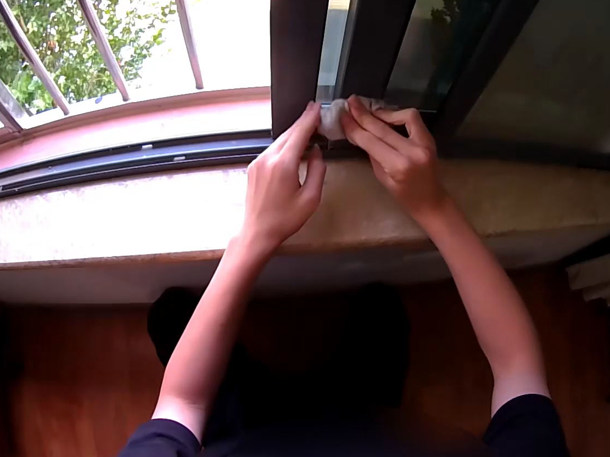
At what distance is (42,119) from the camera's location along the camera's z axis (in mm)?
481

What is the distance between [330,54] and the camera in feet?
1.225

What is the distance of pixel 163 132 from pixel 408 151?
1.249 ft

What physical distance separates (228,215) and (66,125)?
0.406 meters

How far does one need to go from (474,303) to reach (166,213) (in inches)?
16.67

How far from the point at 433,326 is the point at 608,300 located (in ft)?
2.540

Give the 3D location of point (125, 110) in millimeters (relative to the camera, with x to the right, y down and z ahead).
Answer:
(-325, -216, 522)

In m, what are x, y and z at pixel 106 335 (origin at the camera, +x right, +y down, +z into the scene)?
(-0.636, 0.340, 0.906)

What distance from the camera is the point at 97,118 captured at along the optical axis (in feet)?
1.676

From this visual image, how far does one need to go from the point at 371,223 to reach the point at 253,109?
0.261 metres

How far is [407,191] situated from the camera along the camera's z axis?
37.8 cm

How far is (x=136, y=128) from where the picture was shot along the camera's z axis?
0.503 metres

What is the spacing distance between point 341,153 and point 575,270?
95.8 cm

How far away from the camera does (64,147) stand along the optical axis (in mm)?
481

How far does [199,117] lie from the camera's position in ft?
1.676

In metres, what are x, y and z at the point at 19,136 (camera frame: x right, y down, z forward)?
(-0.590, -0.195, 0.490)

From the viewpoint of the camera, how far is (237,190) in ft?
1.466

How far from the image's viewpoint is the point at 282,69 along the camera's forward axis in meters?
0.359
